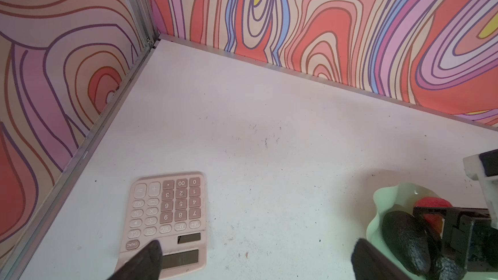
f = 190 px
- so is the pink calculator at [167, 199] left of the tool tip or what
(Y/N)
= Y.
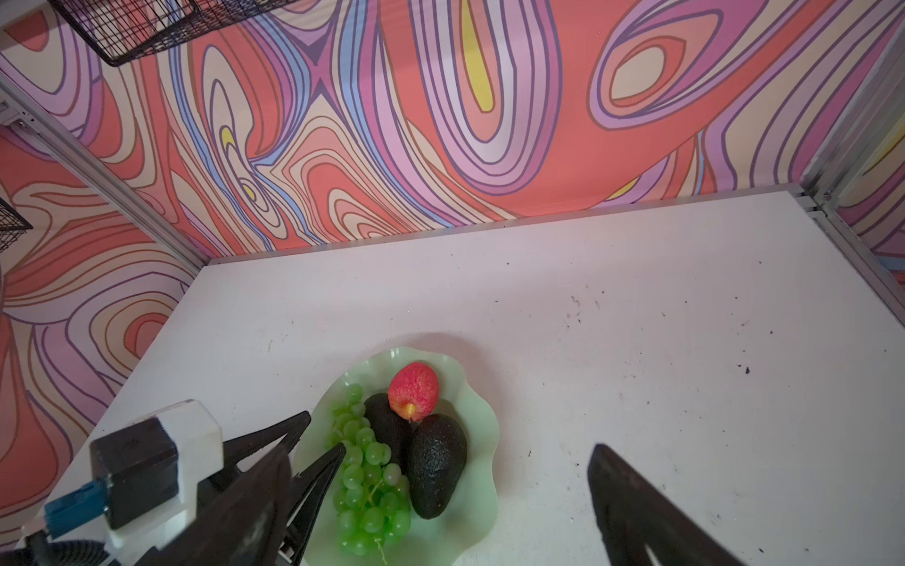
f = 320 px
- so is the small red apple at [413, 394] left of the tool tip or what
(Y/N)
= Y.
